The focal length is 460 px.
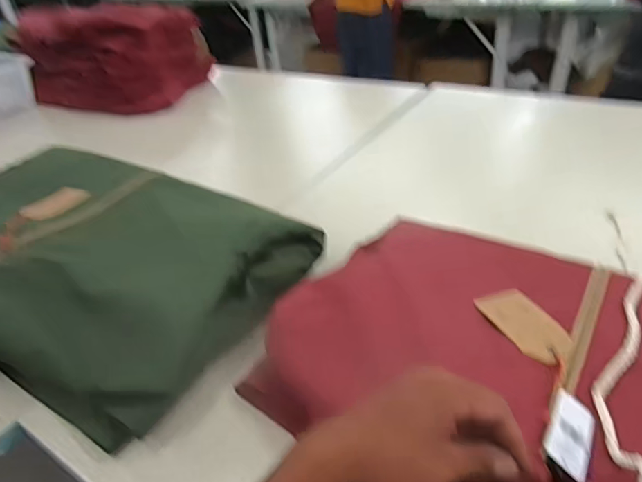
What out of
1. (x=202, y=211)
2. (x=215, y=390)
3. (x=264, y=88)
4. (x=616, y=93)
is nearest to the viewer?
(x=215, y=390)

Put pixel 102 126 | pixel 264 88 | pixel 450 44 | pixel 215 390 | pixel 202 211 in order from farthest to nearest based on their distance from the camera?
1. pixel 450 44
2. pixel 264 88
3. pixel 102 126
4. pixel 202 211
5. pixel 215 390

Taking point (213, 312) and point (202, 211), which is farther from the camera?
point (202, 211)

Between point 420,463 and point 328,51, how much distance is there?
2.650 metres

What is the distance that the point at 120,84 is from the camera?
1.267 m

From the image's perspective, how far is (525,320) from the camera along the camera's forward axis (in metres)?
0.482

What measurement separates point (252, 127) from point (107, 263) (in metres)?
1.035

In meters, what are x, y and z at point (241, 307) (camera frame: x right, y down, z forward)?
(-0.096, 0.080, 0.541)

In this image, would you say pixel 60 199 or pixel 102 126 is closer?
pixel 60 199

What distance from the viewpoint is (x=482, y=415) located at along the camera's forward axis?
11.51 inches

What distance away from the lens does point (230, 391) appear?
0.490 meters

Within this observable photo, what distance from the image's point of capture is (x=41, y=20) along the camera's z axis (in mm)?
1223

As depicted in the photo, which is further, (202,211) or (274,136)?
(274,136)

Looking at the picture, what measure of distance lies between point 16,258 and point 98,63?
2.672ft

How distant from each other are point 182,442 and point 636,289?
506 millimetres

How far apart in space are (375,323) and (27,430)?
387 millimetres

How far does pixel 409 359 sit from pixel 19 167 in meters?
0.816

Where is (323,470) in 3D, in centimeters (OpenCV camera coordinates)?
(0.1, 14.0, 27.6)

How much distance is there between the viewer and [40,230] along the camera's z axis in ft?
1.978

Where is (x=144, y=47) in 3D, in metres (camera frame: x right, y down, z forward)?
(-0.465, -0.508, 1.199)

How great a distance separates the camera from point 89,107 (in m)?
1.357

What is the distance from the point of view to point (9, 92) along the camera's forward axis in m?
1.304

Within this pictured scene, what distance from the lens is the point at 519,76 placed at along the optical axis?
2.354 meters
